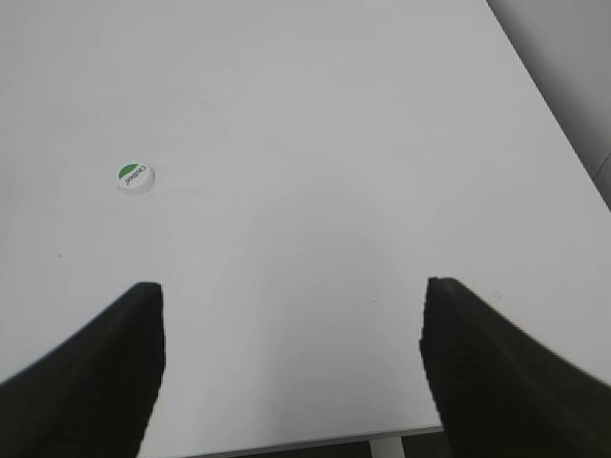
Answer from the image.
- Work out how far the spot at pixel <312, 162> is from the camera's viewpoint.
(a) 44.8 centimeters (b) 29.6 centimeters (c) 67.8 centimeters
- a
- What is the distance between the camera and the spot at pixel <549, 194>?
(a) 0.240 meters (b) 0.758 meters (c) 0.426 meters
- c
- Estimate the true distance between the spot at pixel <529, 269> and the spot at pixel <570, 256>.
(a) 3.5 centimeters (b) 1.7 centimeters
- a
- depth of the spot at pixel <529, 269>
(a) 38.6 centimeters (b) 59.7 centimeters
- a
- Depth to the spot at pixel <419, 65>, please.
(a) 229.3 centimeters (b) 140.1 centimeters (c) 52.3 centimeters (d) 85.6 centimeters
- c
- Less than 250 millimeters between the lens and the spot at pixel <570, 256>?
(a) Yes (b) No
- b
